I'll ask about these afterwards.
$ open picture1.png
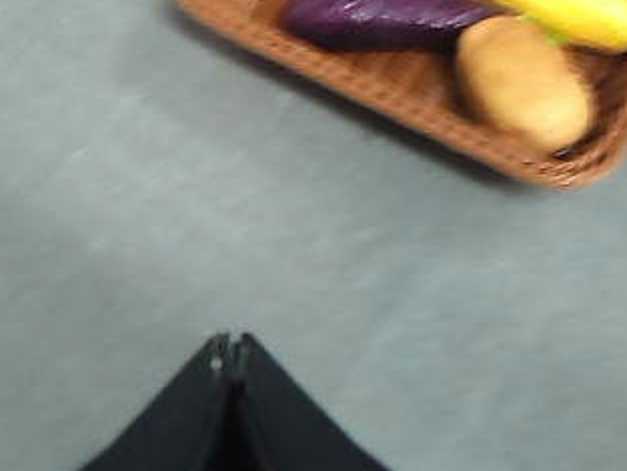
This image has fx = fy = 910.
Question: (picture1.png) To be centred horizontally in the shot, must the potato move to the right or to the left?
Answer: Left

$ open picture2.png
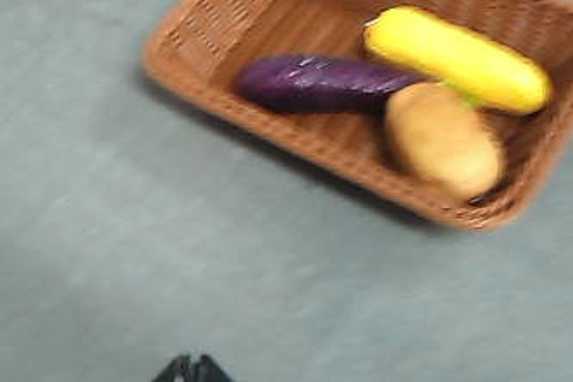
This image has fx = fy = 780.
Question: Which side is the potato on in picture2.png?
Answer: Right

